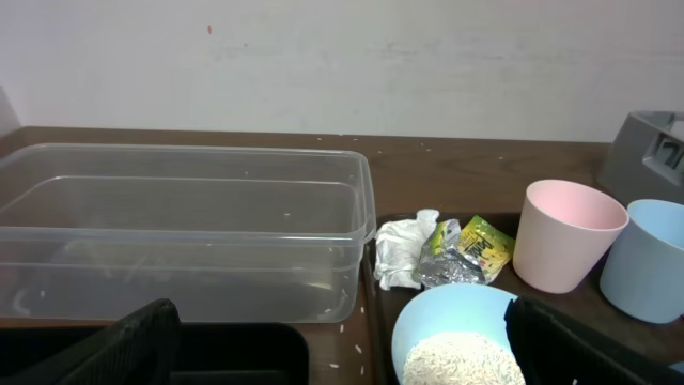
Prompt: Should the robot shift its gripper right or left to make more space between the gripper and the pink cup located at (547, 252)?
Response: Left

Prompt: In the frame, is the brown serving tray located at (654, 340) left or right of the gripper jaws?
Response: Right

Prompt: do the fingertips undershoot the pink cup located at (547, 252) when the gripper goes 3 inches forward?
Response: Yes

